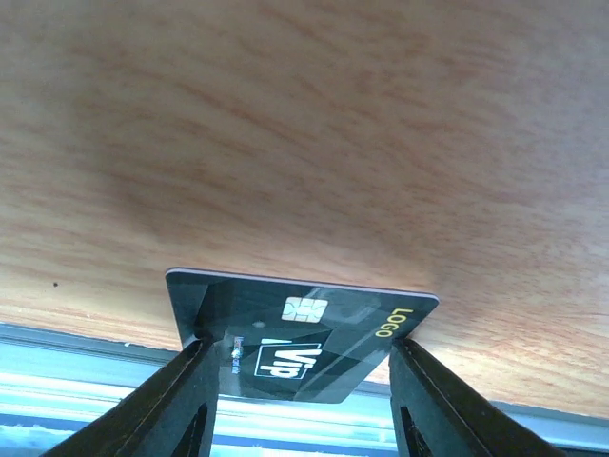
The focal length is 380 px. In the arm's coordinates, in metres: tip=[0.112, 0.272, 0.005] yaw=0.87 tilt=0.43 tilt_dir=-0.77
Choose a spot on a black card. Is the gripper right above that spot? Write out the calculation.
Black card: pixel (297, 340)
Going straight down, the gripper lands at: (304, 351)
Offset right in the picture ~ -0.002 m
Offset up in the picture ~ 0.007 m
Picture right, in the arm's axes = (cos(yaw), sin(yaw)) = (cos(0.87), sin(0.87)) = (0.645, 0.764)
Picture up, in the arm's axes = (-sin(yaw), cos(yaw)) = (-0.764, 0.645)
Move = offset right * picture right + offset up * picture up = -0.002 * (0.645, 0.764) + 0.007 * (-0.764, 0.645) = (-0.007, 0.003) m
Goal = tip + move = (0.112, 0.272) + (-0.007, 0.003) = (0.105, 0.275) m
Length of the move = sqrt((-0.007)**2 + 0.003**2) = 0.008 m
Lined up (within 0.02 m)? 0.008 < 0.02, so yes
